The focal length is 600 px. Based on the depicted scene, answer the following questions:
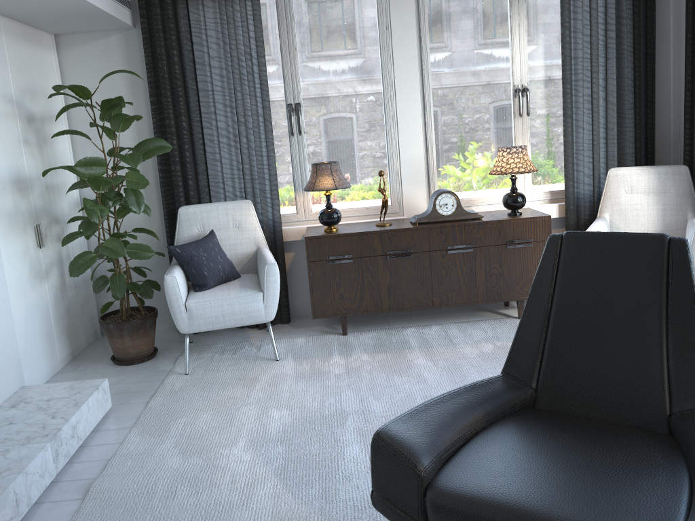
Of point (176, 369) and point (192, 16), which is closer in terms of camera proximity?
point (176, 369)

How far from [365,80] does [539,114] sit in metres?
1.13

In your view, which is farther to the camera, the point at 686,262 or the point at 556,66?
the point at 556,66

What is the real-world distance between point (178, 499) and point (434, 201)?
209cm

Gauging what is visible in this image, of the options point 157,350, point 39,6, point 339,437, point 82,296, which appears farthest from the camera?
point 82,296

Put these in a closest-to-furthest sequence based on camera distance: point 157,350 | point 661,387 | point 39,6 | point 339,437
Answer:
point 661,387 < point 339,437 < point 39,6 < point 157,350

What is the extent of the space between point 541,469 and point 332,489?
0.85 meters

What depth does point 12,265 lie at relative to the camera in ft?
9.61

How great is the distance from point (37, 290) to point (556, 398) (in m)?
2.66

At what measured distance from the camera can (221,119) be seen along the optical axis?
3594 mm

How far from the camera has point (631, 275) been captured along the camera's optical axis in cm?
163

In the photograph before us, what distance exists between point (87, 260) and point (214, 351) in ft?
2.81

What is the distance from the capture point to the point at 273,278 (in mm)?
3133

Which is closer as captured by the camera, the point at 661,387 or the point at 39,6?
the point at 661,387

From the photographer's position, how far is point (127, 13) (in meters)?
3.48

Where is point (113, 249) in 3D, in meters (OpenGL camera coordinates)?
(-1.16, -0.06, -2.97)

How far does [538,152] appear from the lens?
385 cm

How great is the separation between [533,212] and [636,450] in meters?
2.25

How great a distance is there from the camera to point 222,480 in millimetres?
2090

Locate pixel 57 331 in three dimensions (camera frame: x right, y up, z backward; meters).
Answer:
(-1.61, -0.53, -3.33)

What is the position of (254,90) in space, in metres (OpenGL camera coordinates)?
(-0.55, 0.87, -3.60)

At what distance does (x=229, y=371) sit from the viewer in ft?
10.2

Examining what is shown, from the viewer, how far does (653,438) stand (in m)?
1.49
